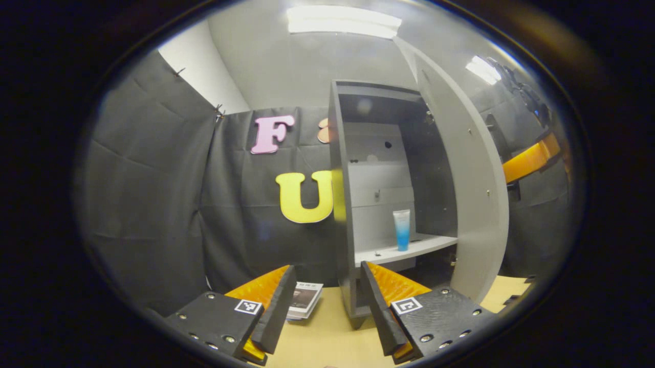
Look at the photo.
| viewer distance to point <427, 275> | 478 millimeters. |
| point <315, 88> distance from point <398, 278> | 2738 millimeters. |
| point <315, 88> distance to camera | 2134 millimeters. |
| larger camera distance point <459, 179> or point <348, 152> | Point <348, 152>. |
